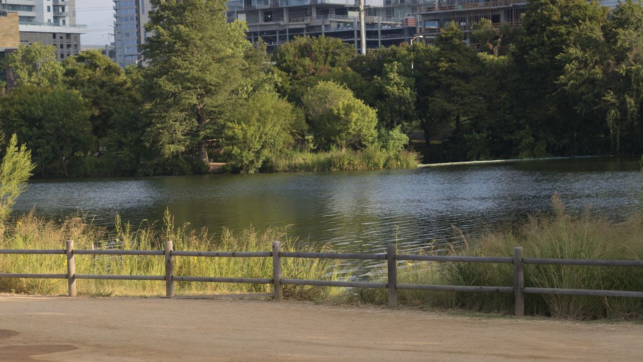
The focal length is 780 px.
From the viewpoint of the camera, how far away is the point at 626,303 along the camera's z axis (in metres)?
11.1

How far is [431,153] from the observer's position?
2822 inches

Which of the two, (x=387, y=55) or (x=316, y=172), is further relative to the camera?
(x=387, y=55)

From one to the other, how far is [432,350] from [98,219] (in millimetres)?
27084

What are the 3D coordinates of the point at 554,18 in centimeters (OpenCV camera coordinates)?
(1923, -1342, 6450)

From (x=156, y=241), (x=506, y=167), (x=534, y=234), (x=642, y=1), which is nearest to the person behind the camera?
(x=534, y=234)

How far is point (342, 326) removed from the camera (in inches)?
430

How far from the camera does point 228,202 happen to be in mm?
39906

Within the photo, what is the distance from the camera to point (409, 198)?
37.6 metres

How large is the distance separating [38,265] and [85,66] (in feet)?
204

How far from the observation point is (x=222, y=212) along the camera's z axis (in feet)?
115

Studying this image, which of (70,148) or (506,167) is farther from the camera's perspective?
(70,148)

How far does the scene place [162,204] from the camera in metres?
40.4

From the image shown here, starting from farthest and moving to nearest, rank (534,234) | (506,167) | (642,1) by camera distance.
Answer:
1. (642,1)
2. (506,167)
3. (534,234)

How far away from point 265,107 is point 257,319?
54.4 metres

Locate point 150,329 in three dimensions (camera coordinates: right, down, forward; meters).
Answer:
(-2.34, 2.03, 10.69)

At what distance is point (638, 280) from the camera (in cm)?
1138

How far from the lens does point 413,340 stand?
9.75 meters

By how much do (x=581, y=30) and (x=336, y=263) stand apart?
157ft

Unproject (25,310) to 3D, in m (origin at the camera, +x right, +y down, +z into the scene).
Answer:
(-4.69, 2.05, 12.38)

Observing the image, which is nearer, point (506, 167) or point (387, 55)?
point (506, 167)

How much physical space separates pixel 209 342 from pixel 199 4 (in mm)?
58741

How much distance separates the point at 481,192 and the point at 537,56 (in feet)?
96.2
